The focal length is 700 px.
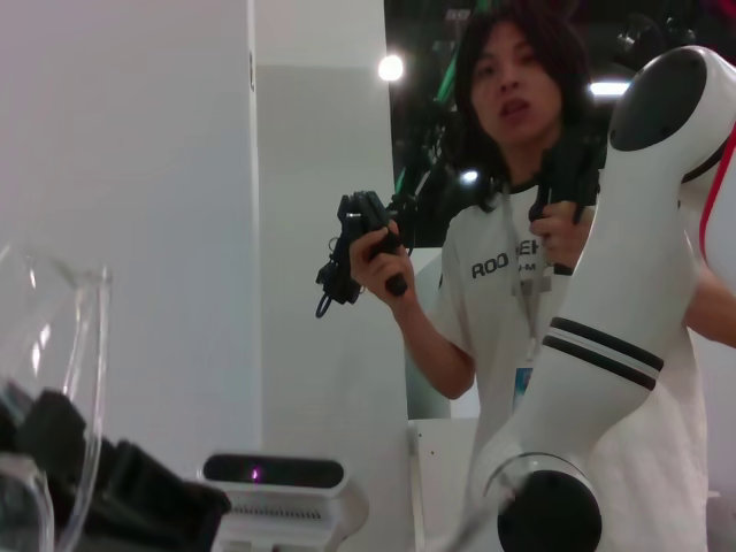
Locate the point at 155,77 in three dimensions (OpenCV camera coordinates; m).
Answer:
(-0.241, -0.238, 0.830)

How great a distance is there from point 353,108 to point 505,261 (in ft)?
3.29

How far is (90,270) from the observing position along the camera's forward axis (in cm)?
76.5

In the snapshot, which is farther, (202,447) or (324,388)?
(324,388)

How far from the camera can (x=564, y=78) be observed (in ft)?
3.64

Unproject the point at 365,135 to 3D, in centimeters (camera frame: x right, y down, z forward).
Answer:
(1.3, -40.9, 197.6)

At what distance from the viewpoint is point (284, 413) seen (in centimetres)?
175.1

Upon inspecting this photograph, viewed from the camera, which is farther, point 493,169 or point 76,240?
point 493,169

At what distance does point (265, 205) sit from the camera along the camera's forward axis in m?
1.88

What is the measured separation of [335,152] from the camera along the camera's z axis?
1.95m

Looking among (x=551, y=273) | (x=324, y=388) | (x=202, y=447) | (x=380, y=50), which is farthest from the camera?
(x=380, y=50)

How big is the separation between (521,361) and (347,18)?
1388 mm

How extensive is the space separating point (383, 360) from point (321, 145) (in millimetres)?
622

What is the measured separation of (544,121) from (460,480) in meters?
0.98

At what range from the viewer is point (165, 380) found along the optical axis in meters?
0.75

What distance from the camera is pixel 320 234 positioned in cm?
187.8

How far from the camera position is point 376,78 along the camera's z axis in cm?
203.6

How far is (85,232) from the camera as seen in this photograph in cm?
77.5

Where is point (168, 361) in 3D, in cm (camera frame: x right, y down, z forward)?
(-20.6, 8.8, 75.3)

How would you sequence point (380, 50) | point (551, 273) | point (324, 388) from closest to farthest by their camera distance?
point (551, 273) < point (324, 388) < point (380, 50)

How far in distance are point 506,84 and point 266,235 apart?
0.90m

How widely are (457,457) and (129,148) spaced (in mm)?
1232

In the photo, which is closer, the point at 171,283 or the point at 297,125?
the point at 171,283
